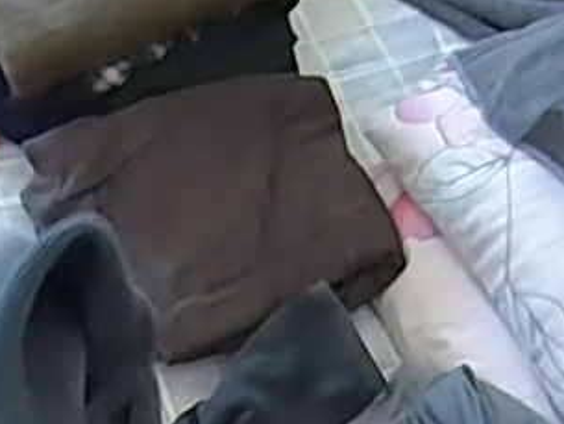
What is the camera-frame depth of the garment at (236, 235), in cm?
107.4
